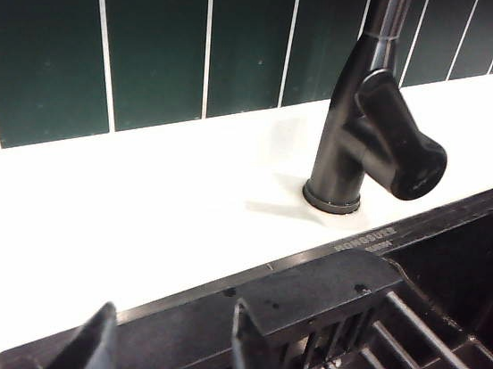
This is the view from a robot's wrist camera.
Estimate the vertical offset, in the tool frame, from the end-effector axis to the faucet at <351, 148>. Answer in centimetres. For the arm to point straight at the faucet at <351, 148>, its up/down shift in the gripper's frame is 5.8 centimeters down.
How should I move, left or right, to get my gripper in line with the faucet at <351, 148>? In the photo, the faucet at <351, 148> is found to the right of the gripper.
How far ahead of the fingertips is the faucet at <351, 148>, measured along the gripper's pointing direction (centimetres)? Moving straight along its axis, the tool tip reaches the level of the faucet at <351, 148> after 19.6 centimeters.
